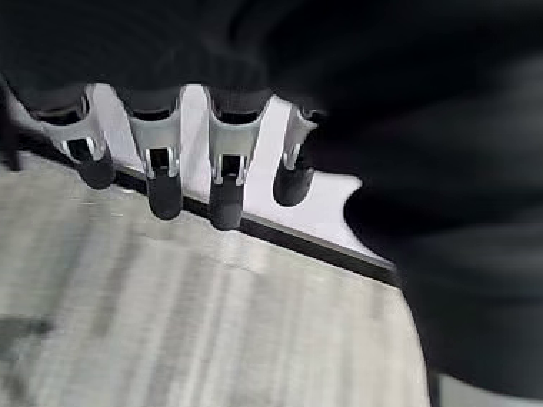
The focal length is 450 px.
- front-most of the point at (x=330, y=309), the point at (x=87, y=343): the point at (x=87, y=343)
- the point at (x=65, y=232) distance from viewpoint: 695 mm
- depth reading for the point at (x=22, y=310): 608 mm
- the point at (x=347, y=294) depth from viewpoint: 895 mm
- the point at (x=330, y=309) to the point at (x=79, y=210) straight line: 496 mm
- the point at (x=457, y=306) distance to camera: 68 mm
